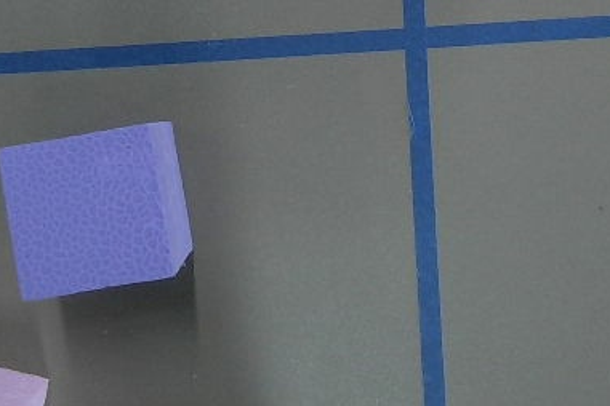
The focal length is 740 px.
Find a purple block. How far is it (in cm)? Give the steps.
Position in the image: (98, 214)
Endpoints: (83, 134), (109, 285)
Size in the image = √((109 - 83)² + (285 - 134)²) = 153 px
Actual size ≈ 5.9 cm
Distance from the camera = focal length · actual size / size in the image = 740 · 5.9 / 153 = 28.5 cm
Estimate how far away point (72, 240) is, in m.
0.286
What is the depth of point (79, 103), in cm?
34.6
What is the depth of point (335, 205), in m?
0.344
